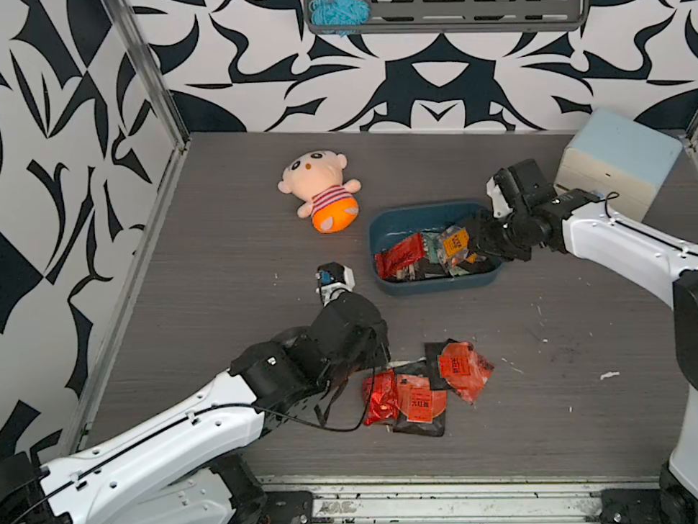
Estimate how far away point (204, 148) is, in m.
1.23
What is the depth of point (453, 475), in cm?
79.7
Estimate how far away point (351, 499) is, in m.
0.78
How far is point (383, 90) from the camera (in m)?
1.18
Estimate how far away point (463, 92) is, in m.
1.16
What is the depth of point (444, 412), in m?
0.84
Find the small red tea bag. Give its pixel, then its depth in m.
(398, 262), 0.984 m
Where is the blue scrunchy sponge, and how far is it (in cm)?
(339, 10), 92.0 cm
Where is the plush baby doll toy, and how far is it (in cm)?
(316, 176), 104.7 cm
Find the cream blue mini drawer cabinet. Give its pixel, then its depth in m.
(632, 160), 1.007 m
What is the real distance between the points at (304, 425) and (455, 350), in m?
0.27
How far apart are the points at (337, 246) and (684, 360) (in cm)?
64.0
